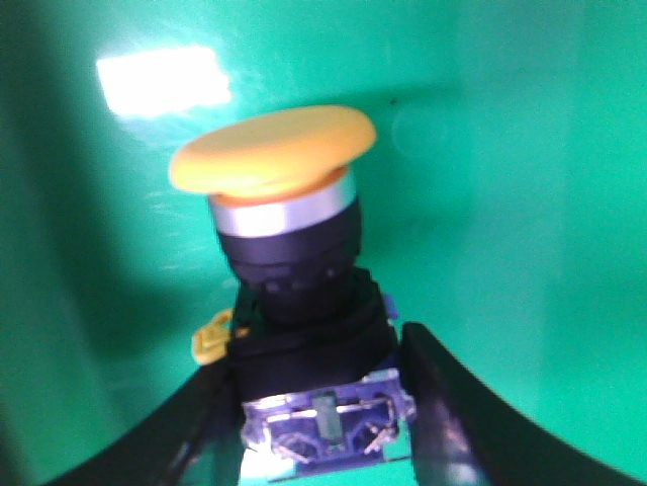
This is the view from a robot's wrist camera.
Checking: how far is the surface at (66, 357) from the surface at (552, 268)? [millimetres]
=> 147
Could you check if the surface at (220, 77) is closer to the camera than 90 millimetres? (Y/N)
=> N.
Compute the norm of the vector from the surface at (65, 268) to the surface at (534, 352). [millimetres]
=> 146
Estimate how far from the lens the surface at (161, 234) is. [millimetres]
=> 142
How far off is the surface at (444, 19) from whoever took this picture? [millimetres]
=> 129
Does the surface at (66, 357) fall at a range of less than 99 millimetres from the camera? (Y/N)
=> N.
